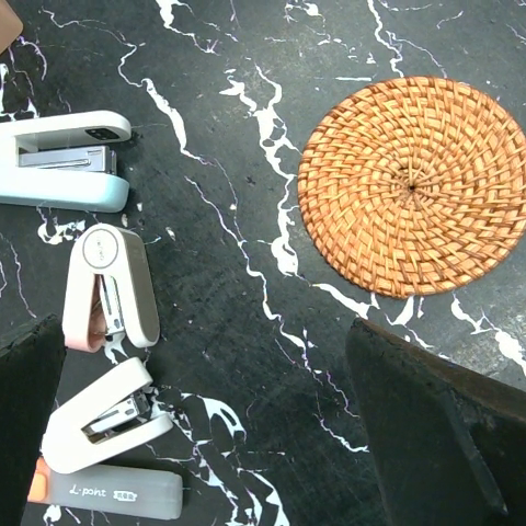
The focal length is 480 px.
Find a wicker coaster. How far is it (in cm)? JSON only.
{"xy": [418, 180], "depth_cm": 22.4}
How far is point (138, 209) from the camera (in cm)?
26.5
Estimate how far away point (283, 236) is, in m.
0.244
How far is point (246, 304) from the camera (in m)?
0.247
